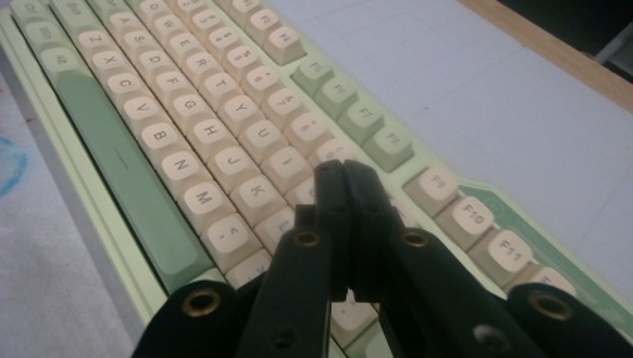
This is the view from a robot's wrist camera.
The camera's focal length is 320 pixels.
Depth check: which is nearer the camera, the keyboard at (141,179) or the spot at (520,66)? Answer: keyboard at (141,179)
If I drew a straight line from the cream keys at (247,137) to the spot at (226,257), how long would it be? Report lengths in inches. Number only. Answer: 2.2
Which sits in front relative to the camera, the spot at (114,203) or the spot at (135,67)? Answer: spot at (114,203)
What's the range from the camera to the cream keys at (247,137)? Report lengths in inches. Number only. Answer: 5.7
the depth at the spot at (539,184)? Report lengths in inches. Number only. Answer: 7.9
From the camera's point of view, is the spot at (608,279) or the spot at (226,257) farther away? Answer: spot at (608,279)
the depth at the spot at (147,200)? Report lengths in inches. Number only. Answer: 4.9
